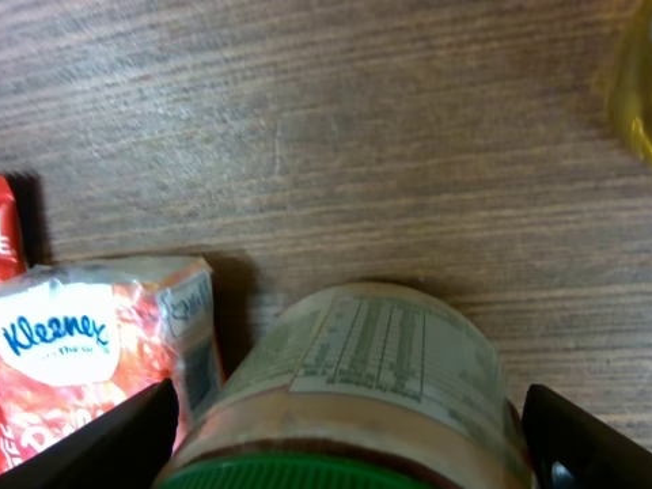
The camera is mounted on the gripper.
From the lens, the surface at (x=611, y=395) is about 4.2 inches away.
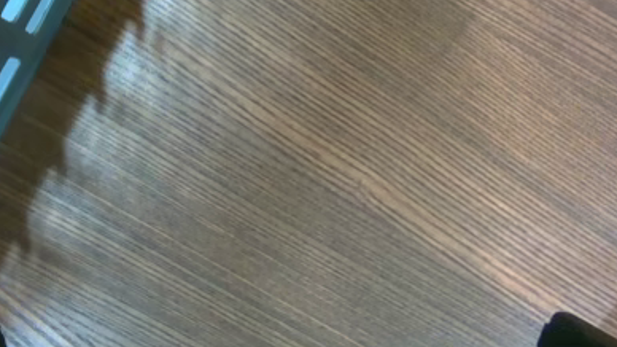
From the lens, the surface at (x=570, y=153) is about 9.9 inches away.
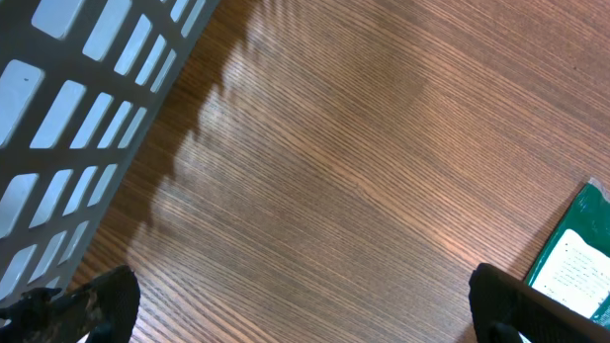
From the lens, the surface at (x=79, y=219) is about 8.0 inches away.
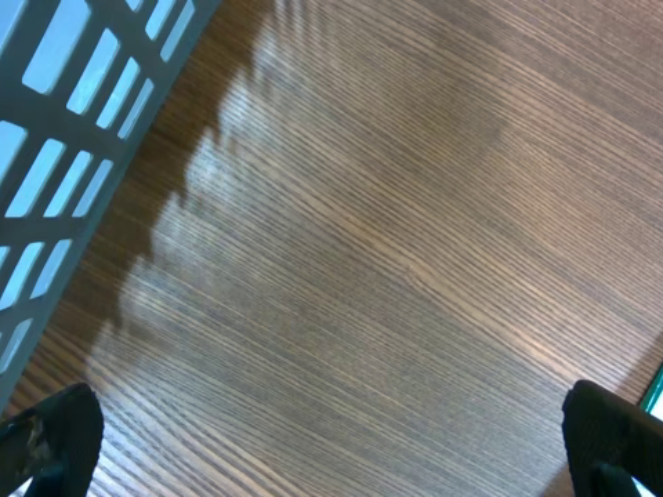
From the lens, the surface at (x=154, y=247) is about 9.4 inches away.
